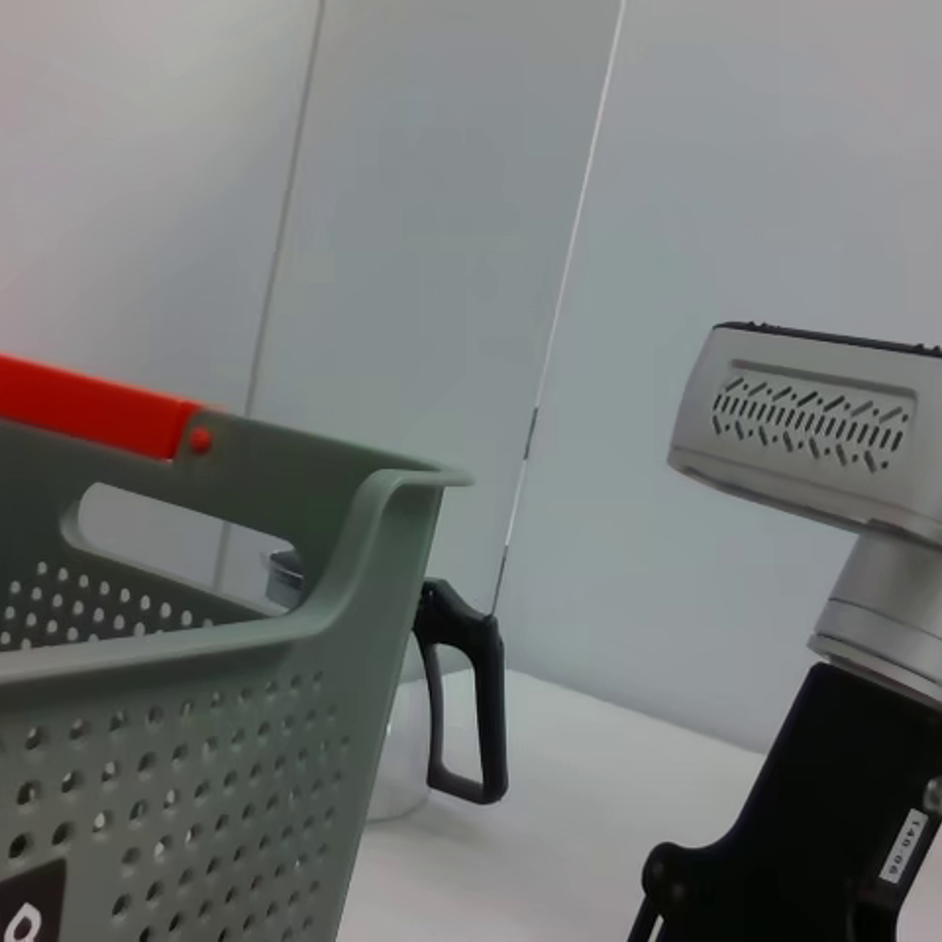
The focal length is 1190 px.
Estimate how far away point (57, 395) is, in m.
0.455
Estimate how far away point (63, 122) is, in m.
0.504
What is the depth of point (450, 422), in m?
0.843
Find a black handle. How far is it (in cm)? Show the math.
Pixel: (446, 619)
Edge pixels: (457, 594), (464, 800)
Apparent span = sqrt((464 - 457)^2 + (800 - 594)^2) = 206 px
Physical span ≈ 10.2 cm
Distance from the camera = focal length * physical span / apparent span = 1190 * 10.2 / 206 = 58.9 cm
